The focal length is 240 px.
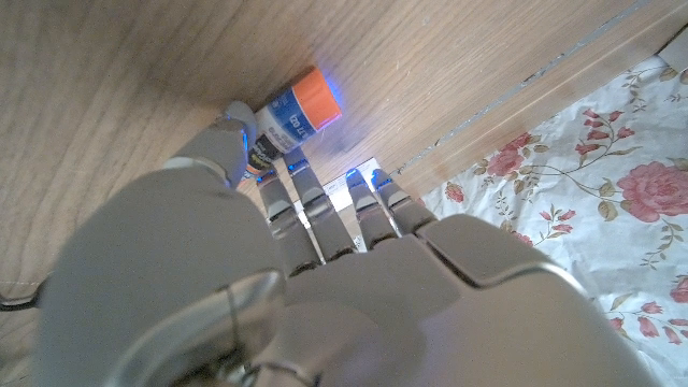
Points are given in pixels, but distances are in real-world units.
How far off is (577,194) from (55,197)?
0.625 metres

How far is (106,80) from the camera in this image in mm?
95

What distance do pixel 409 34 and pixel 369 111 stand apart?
0.057 metres

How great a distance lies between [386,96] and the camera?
0.595 ft

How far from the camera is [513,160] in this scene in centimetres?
47.6

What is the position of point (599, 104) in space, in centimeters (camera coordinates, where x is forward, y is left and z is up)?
(42.9, -46.4, 15.4)

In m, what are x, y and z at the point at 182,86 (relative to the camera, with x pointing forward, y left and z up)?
(0.109, 0.071, 0.047)

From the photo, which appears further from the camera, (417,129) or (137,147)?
(417,129)

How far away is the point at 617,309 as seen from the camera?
0.371 m

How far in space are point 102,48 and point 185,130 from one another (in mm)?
46

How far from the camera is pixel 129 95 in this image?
0.338 ft

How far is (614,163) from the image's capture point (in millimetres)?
392

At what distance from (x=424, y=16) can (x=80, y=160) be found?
0.192 m

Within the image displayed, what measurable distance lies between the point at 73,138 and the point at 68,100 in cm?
2.1

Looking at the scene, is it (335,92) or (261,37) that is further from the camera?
(335,92)

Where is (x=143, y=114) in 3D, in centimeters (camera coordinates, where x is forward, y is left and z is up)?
(11.3, 9.2, 3.7)

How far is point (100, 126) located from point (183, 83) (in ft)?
0.136

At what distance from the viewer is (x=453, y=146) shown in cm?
35.6

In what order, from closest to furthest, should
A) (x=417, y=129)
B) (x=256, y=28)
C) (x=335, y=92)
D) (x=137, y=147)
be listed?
(x=256, y=28)
(x=137, y=147)
(x=335, y=92)
(x=417, y=129)

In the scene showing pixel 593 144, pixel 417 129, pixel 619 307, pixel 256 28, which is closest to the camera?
pixel 256 28

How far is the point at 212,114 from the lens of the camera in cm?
12.9

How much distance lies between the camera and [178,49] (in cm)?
9.7
